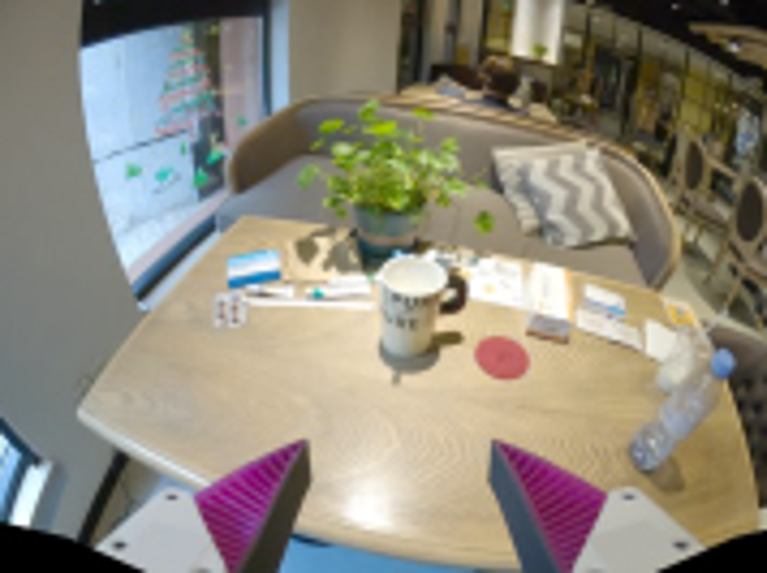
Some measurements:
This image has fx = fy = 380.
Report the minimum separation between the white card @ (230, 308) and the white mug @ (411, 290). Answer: approx. 240 millimetres
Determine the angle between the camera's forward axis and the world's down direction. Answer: approx. 51°
